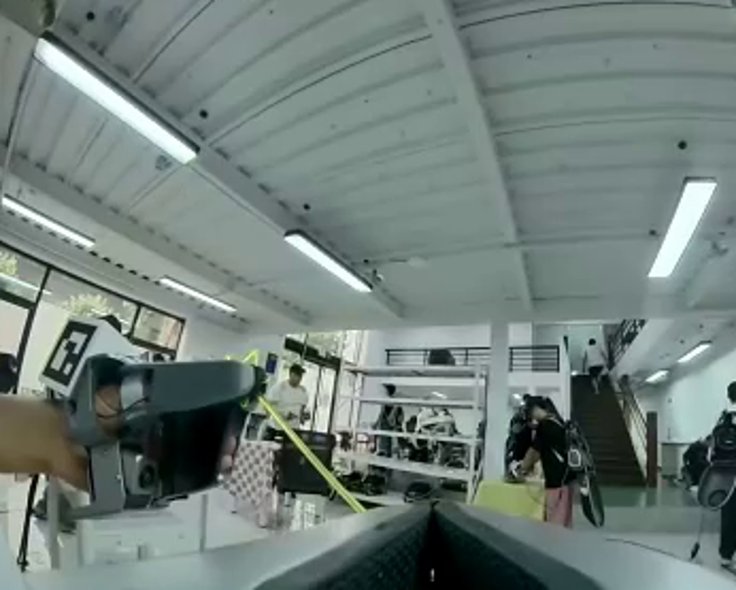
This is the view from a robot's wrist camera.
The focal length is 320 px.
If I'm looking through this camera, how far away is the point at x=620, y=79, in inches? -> About 51.8 inches
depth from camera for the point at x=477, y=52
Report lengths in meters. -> About 1.496 meters
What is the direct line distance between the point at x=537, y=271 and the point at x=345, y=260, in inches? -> About 86.4 inches
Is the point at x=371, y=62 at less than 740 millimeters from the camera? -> Nope
